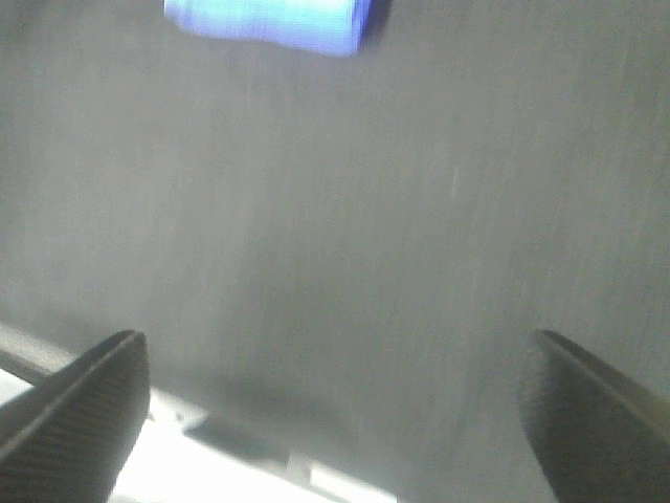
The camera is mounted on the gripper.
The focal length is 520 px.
What about the towel at pixel (267, 21), within 10 inches of the jaw tips? no
